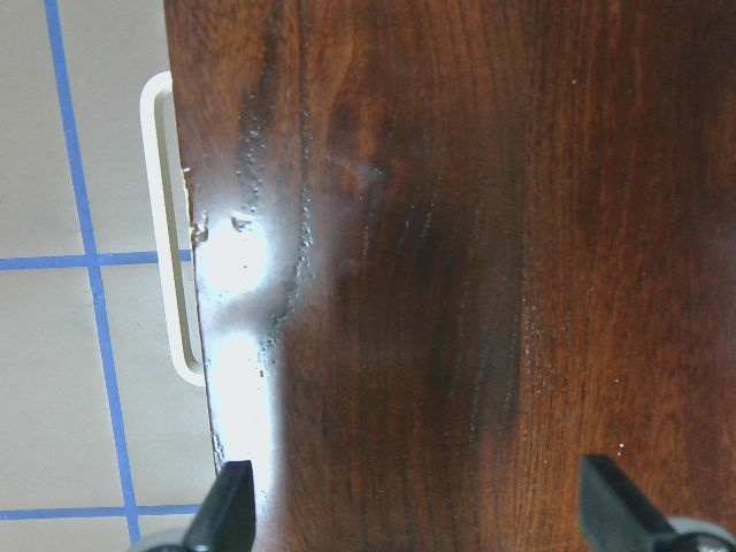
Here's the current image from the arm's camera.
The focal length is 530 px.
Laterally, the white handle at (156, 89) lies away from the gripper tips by 0.121 m to the left.
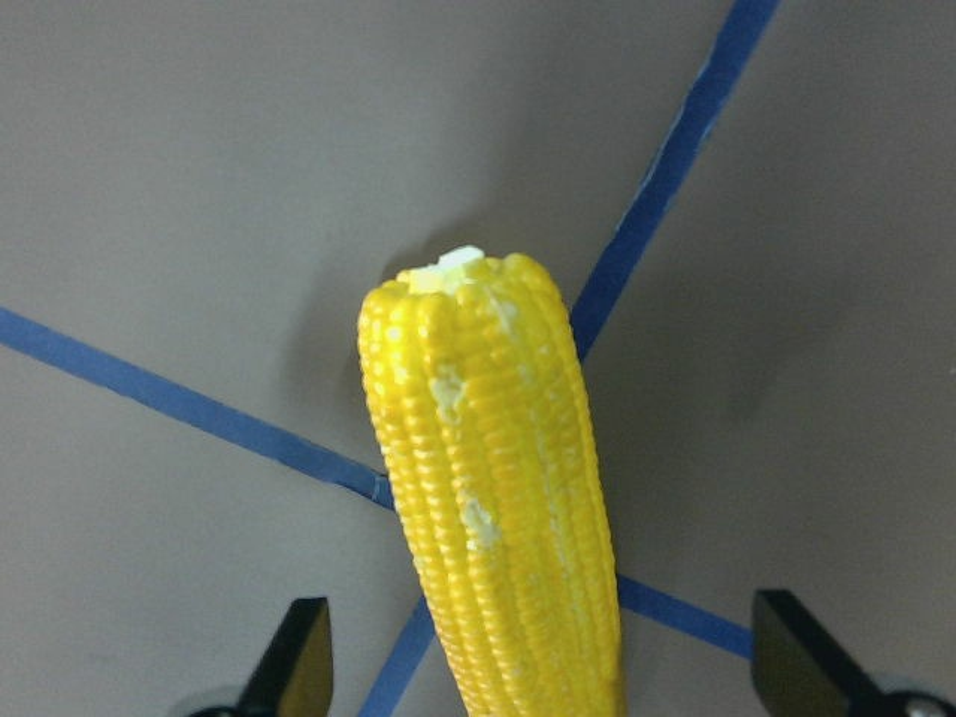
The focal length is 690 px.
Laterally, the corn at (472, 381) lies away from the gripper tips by 0.015 m to the left.
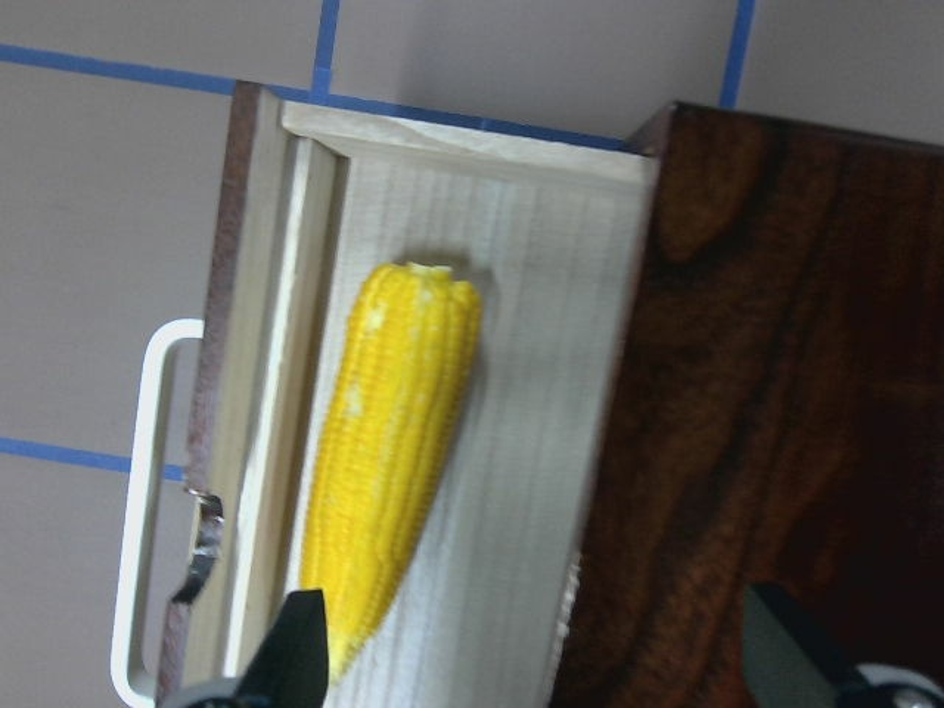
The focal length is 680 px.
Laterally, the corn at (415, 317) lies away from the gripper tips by 0.039 m to the left.
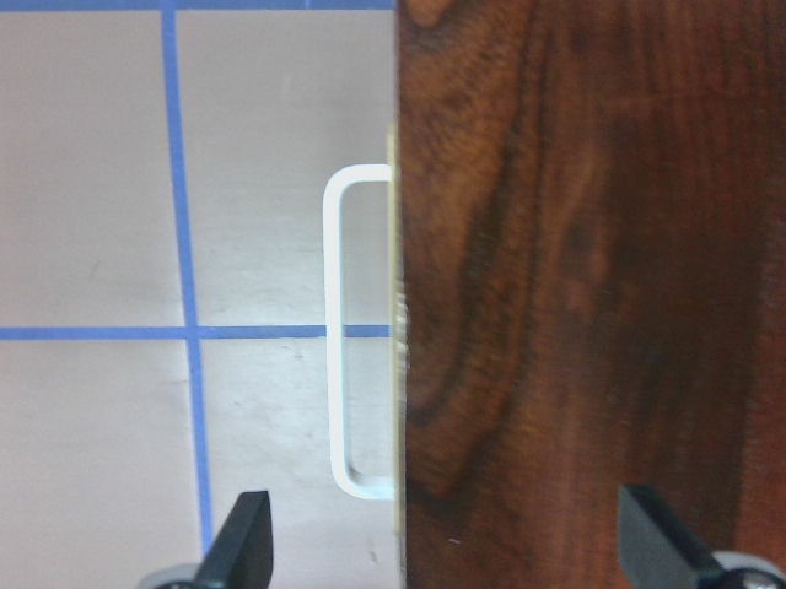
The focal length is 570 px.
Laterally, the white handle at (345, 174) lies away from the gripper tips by 0.053 m to the left.
